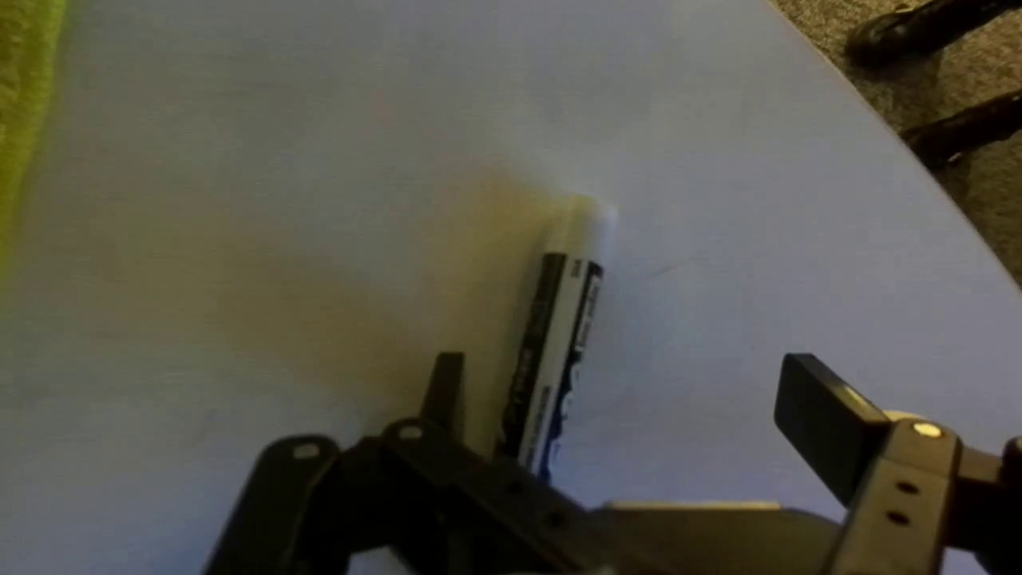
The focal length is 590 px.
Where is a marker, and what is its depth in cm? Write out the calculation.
Location: (544, 380)
Opposite edges: (526, 328), (585, 343)
Apparent span = sqrt((585 - 526)^2 + (343 - 328)^2) = 61 px
Real span ≈ 1.8 cm
Depth = focal length * real span / apparent span = 590 * 1.8 / 61 = 17.4 cm
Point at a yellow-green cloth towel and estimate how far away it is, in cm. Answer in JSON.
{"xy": [29, 29], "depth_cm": 14.9}
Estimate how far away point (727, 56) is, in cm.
19.6
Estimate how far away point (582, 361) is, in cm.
17.4
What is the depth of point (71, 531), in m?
0.142
